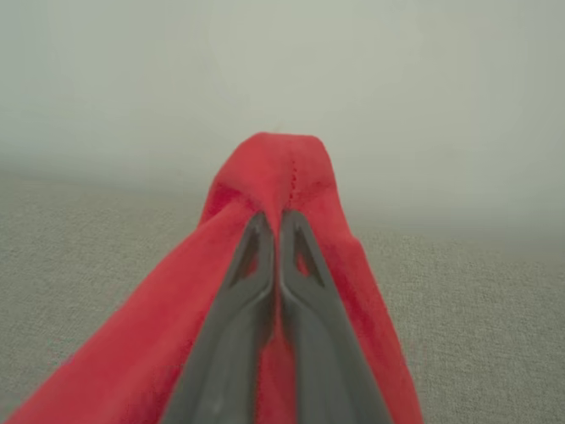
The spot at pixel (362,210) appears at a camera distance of 47.4 cm.
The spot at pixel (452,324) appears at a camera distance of 24.8 cm.
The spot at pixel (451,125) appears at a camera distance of 39.1 cm.
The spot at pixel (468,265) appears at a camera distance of 29.1 cm.
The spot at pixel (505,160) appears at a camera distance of 39.7 cm.
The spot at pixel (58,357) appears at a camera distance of 23.3 cm.
